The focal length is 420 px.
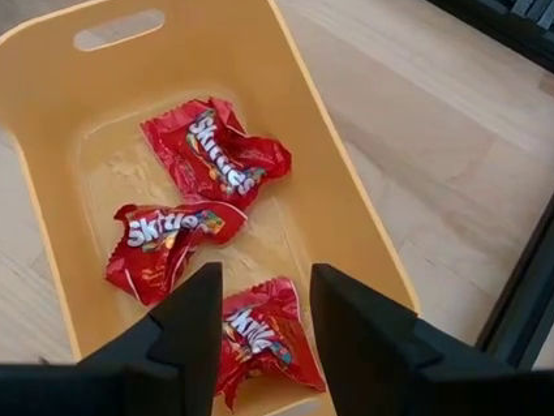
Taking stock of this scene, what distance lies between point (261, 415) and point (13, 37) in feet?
0.659

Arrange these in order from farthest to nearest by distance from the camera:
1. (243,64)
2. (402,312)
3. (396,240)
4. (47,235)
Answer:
(396,240), (243,64), (47,235), (402,312)

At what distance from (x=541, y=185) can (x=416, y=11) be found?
0.467ft

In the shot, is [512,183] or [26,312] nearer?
[26,312]

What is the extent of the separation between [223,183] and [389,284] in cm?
10.3

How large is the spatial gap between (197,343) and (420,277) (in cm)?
21.5

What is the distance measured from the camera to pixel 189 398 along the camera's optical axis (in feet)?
0.200

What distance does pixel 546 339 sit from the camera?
0.257 metres

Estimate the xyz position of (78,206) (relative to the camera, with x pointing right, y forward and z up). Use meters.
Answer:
(-0.114, 0.230, 0.001)

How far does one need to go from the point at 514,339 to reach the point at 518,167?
10.9cm

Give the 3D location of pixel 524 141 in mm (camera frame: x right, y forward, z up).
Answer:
(158, 287, 43)

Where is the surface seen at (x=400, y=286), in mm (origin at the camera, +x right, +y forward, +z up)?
(49, 173, -31)

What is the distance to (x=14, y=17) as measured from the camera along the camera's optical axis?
0.862 ft

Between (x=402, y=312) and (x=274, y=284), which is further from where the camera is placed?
(x=274, y=284)

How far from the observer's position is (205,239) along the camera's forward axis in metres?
0.225

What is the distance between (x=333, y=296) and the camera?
0.089m

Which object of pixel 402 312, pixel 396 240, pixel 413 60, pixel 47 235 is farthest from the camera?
pixel 413 60

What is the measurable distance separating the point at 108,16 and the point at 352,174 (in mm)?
137

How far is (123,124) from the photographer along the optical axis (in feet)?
0.819

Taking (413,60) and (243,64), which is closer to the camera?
(243,64)

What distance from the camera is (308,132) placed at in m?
0.203

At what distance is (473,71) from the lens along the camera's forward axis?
0.295 meters

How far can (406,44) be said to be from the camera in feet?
0.964
